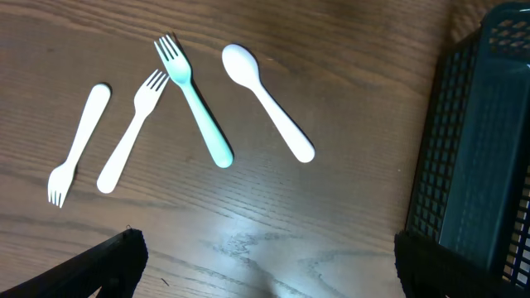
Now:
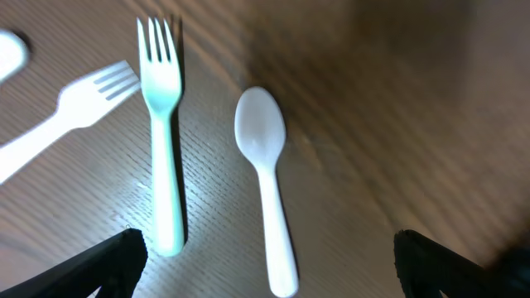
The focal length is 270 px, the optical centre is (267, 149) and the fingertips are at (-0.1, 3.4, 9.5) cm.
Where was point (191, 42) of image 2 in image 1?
[184, 40]
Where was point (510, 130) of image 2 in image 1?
out of view
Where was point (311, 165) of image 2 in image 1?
[281, 71]
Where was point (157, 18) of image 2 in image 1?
[163, 36]
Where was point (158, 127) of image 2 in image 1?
[186, 91]
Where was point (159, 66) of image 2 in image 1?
[173, 60]
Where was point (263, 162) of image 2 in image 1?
[252, 83]
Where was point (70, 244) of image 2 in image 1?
[171, 189]
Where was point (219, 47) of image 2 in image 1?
[198, 35]
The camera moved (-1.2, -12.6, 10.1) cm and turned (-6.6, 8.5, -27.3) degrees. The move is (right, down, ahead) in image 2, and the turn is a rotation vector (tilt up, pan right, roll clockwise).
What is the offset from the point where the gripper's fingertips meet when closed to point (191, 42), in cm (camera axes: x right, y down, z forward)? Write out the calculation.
Same point in image 1: (184, 40)
Lens distortion: small
Without the rotation = (184, 40) rotated by (6.6, -8.5, 27.3) degrees = (208, -43)
Shift in y = -43 - 42 = -85 px
Pixels from centre = -43 - 149 = -192 px
Depth = (focal length · move down - pixels from centre · move ahead) / shift = (270 · (-12.6) - (-192) · 10.1) / (-85) = (-3402 - (-1939.2)) / (-85) = -1462.8 / (-85) = 17.2 cm
Right of the camera = (x - centre x) · depth / focal length = (191 - 267) · 17.2 / 270 = -4.8 cm
Down from the camera = (y - centre y) · depth / focal length = (42 - 149) · 17.2 / 270 = -6.8 cm
Offset = (right, down, depth) - fingertips = (-4.8, -6.8, 17.2) - (-0.1, 3.4, 9.5) = (-4.7, -10.2, 7.7) cm
Is that point where the fingertips would close? no
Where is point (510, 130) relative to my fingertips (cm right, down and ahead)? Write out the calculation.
Same point in image 1: out of view, so can't triangulate
Depth by eye ≈ 19.6 cm
Right of the camera ≈ 17.9 cm
Down from the camera ≈ -1.4 cm
Offset = (right, down, depth) - fingertips = (17.9, -1.4, 19.6) - (-0.1, 3.4, 9.5) = (18.0, -4.8, 10.1) cm
Is that point where the fingertips would close? no
